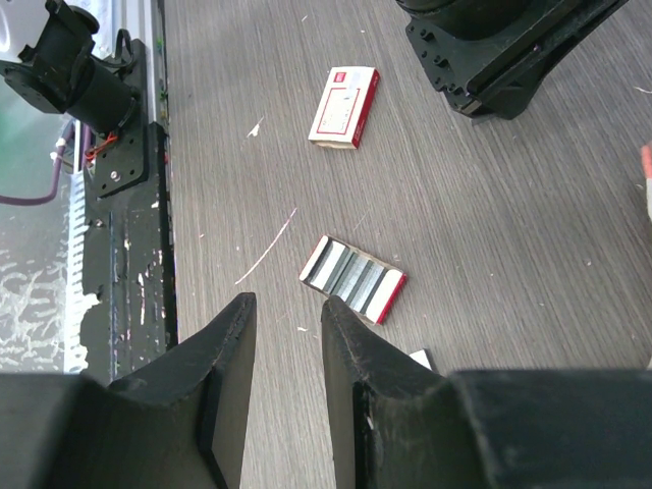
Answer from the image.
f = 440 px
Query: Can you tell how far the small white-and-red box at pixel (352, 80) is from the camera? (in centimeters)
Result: The z-distance from the camera to the small white-and-red box at pixel (352, 80) is 35.7 centimeters.
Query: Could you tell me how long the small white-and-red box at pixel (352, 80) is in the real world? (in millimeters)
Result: The maximum extent of the small white-and-red box at pixel (352, 80) is roughly 71 millimeters.
